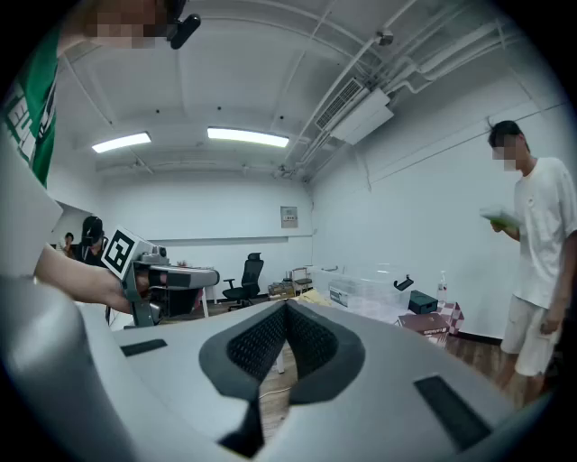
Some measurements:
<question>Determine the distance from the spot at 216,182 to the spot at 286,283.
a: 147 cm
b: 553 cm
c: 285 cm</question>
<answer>c</answer>
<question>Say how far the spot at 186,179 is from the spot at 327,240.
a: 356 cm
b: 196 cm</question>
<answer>a</answer>
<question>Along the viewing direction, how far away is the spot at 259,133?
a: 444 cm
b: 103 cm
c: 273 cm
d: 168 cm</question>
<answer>d</answer>
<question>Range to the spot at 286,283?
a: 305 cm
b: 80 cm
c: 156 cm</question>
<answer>a</answer>
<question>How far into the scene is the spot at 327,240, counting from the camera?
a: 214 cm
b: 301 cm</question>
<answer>b</answer>
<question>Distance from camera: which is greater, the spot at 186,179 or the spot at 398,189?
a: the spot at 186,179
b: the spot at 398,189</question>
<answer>a</answer>
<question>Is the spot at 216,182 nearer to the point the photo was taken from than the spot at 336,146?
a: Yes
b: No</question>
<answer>b</answer>
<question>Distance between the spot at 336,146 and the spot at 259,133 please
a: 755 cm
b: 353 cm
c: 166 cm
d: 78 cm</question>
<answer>c</answer>
